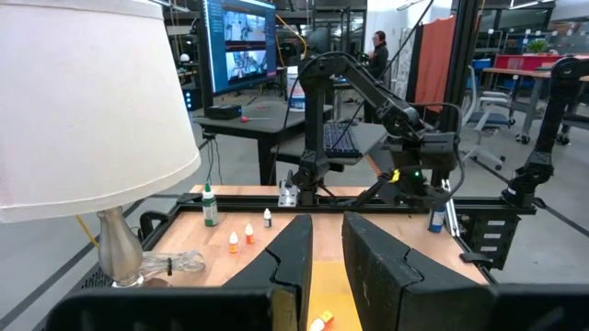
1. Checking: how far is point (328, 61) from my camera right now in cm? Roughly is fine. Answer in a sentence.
Point (328, 61) is at a depth of 68 centimeters.
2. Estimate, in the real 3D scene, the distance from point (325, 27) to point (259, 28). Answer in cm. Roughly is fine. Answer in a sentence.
The estimated distance from point (259, 28) to point (325, 27) is 330 centimeters.
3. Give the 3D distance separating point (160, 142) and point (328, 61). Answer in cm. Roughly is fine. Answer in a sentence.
Taking depth into account, point (160, 142) and point (328, 61) are 46 centimeters apart.
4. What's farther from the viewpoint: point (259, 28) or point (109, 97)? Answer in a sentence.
Of point (259, 28) and point (109, 97), the camera is farther from point (259, 28).
